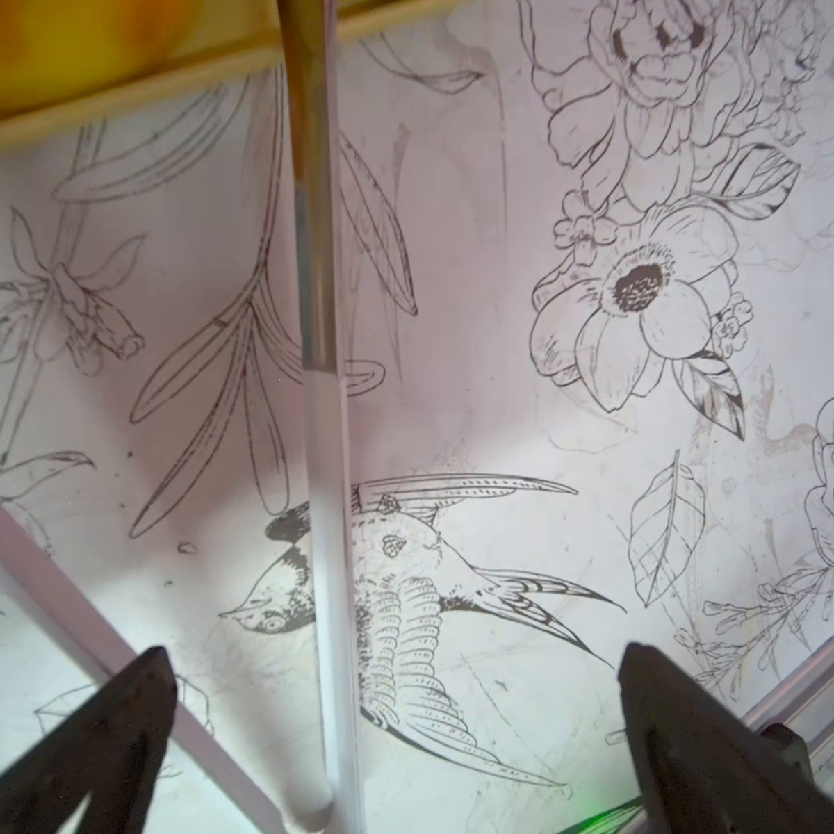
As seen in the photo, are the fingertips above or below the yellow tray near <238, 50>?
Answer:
Below.
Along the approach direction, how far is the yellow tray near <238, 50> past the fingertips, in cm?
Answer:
Around 7.6 centimetres.
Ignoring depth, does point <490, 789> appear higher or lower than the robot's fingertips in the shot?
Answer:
Lower.
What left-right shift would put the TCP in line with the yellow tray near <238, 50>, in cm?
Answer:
4.1 centimetres to the left.
